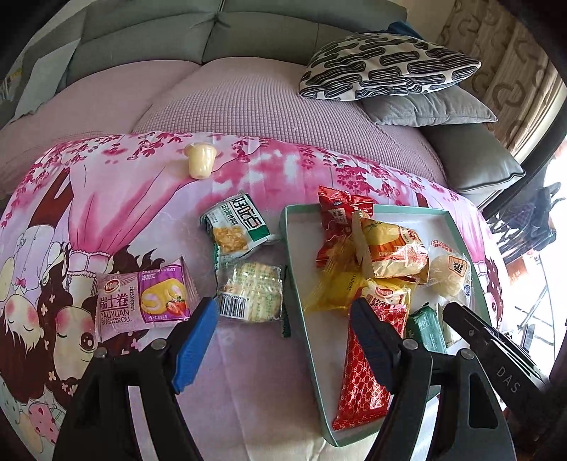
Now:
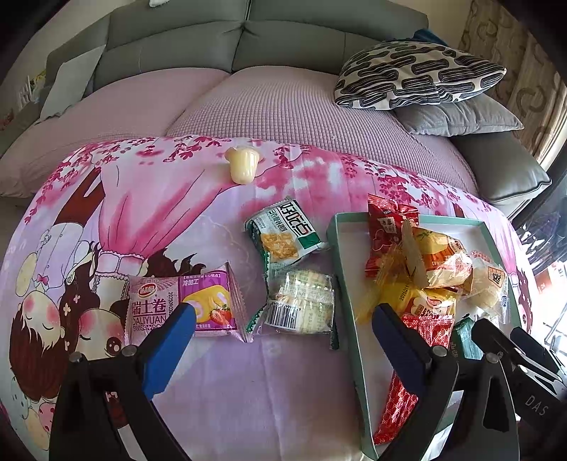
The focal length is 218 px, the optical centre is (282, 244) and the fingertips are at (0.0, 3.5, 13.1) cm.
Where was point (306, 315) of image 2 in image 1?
[254, 304]
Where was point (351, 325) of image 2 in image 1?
[300, 313]
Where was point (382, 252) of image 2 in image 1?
[333, 242]
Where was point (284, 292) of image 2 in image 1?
[232, 283]
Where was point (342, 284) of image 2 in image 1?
[291, 274]
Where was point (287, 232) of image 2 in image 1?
[238, 225]
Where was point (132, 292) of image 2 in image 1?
[99, 288]
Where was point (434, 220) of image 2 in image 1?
[393, 210]
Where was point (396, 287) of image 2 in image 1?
[344, 277]
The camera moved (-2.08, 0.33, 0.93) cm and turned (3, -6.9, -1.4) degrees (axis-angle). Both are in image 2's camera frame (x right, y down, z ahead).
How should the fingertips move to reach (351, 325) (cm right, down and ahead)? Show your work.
Match in image 1: (300, 313)
Lens distortion: too large to triangulate
Depth ≈ 15.7 cm
Right of the camera ≈ 5.4 cm
Down from the camera ≈ 6.4 cm
Offset = (right, down, depth) - fingertips = (5.4, 6.4, 15.7) - (0.0, 3.5, 13.1) = (5.4, 2.9, 2.6) cm
If I closed now, would that point be between the fingertips? no
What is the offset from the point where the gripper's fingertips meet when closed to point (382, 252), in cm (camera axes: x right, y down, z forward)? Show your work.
Match in image 1: (333, 242)
Lens distortion: too large to triangulate
Depth ≈ 19.5 cm
Right of the camera ≈ 9.6 cm
Down from the camera ≈ 0.8 cm
Offset = (right, down, depth) - fingertips = (9.6, 0.8, 19.5) - (0.0, 3.5, 13.1) = (9.6, -2.7, 6.4) cm
If I closed now, would that point be between the fingertips? no
